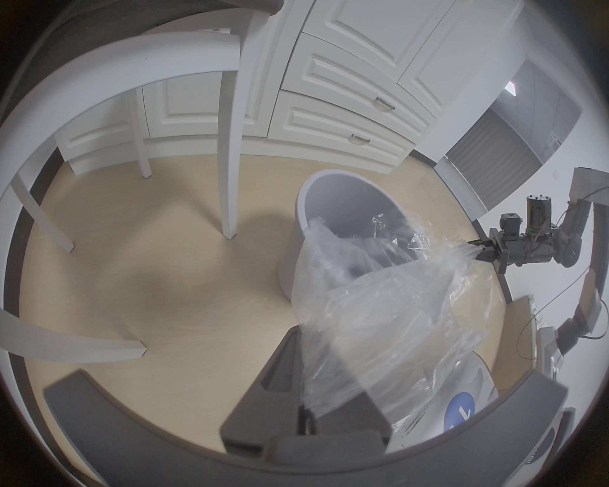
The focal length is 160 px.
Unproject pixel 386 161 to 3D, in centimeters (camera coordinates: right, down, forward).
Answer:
(45.7, -46.6, 80.8)

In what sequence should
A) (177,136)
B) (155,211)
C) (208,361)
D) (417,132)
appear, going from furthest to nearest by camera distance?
1. (417,132)
2. (177,136)
3. (155,211)
4. (208,361)

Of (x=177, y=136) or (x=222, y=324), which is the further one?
(x=177, y=136)

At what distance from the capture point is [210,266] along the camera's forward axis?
34.1 cm

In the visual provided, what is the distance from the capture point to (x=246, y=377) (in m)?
0.260

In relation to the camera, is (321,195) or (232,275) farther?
(232,275)

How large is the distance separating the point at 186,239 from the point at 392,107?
2.777 ft

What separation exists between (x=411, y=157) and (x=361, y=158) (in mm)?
1363

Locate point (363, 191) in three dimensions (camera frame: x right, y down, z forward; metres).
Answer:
(0.113, -0.102, 0.299)

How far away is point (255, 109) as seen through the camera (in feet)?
1.357

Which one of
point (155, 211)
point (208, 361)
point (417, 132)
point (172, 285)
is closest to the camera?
point (208, 361)

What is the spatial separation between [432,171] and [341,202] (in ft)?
7.528

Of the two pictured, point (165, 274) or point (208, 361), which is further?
point (165, 274)

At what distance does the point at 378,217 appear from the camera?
0.310m

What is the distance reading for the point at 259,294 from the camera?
353 millimetres

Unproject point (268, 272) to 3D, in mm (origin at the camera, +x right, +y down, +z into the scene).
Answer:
(-87, 66, 385)

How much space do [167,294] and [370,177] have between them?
3.185 ft

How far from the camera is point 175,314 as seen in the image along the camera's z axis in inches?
10.48

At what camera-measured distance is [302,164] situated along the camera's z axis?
0.652m

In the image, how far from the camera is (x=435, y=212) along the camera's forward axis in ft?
3.315

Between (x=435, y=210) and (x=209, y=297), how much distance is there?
56.53 inches

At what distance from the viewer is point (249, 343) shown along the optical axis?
29.5 cm

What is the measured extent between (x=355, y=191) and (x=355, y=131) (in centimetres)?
48.4
